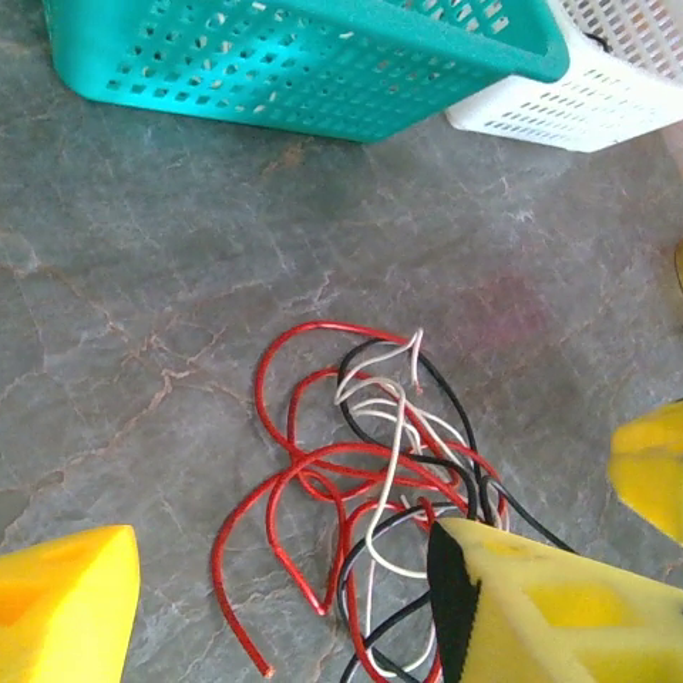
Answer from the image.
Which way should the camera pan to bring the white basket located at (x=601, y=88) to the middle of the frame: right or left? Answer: right
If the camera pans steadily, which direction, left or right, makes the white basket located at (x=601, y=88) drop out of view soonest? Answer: left
